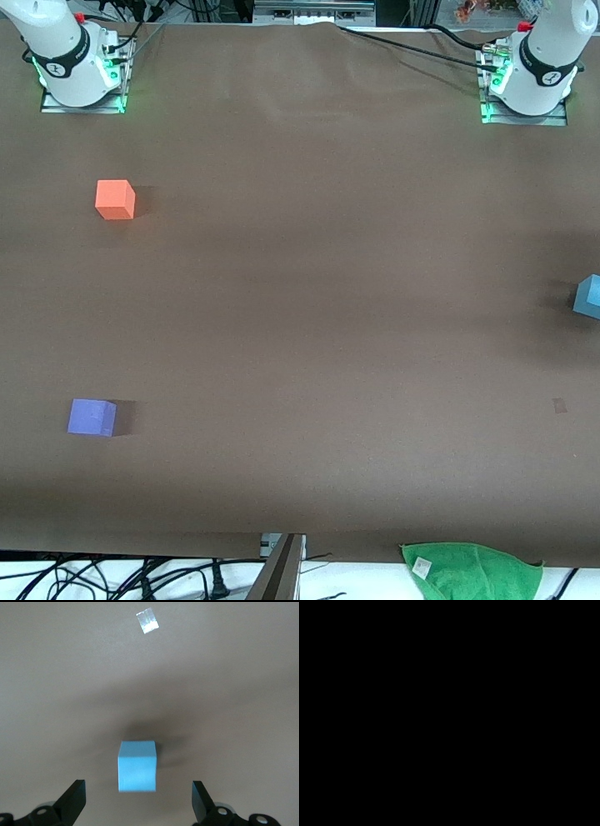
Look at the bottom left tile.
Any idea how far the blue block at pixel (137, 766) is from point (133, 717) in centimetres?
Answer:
8.8 centimetres
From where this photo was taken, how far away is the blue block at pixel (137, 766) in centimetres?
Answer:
25.9 centimetres
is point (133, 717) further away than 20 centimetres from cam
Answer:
yes
